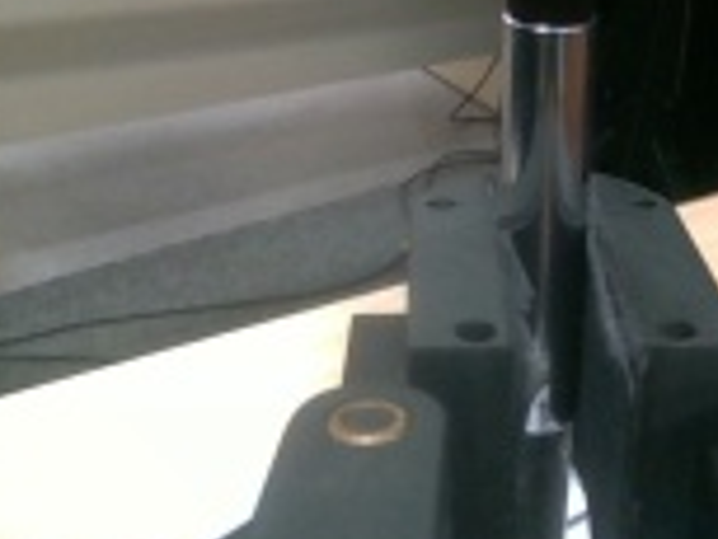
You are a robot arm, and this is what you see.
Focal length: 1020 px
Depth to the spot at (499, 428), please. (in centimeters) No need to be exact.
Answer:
I'd say 8 centimeters.
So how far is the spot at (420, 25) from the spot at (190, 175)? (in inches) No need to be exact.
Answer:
The distance is about 19 inches.
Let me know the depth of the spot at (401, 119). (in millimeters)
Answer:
2031 millimeters from the camera.
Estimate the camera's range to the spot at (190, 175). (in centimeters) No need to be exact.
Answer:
It's about 181 centimeters away.
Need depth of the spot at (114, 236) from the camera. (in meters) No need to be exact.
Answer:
Roughly 1.71 meters from the viewpoint.
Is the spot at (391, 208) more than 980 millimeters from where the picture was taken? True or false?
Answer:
True.
